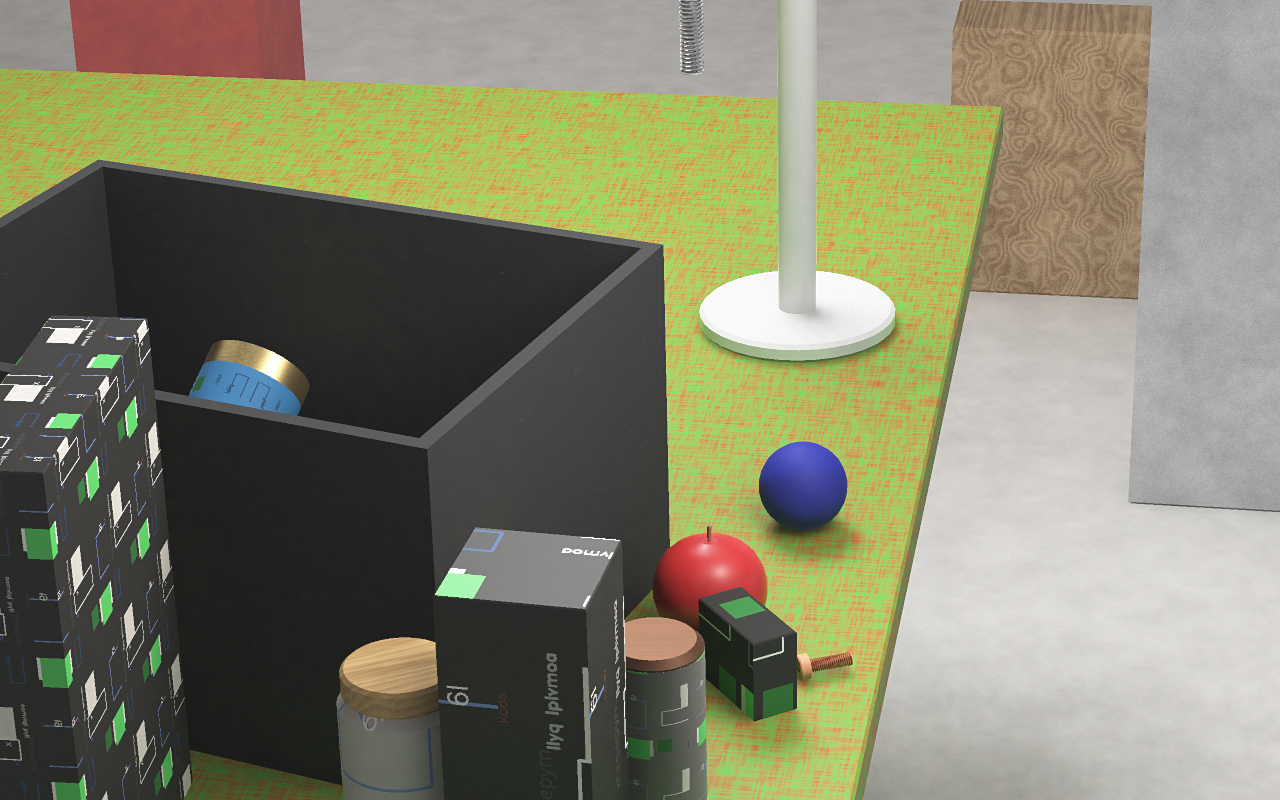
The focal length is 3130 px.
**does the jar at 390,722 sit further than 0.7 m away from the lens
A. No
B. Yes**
B

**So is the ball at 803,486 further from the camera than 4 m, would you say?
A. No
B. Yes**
A

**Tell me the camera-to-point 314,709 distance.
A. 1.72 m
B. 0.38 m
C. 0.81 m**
A

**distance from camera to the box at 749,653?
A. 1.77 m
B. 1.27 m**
A

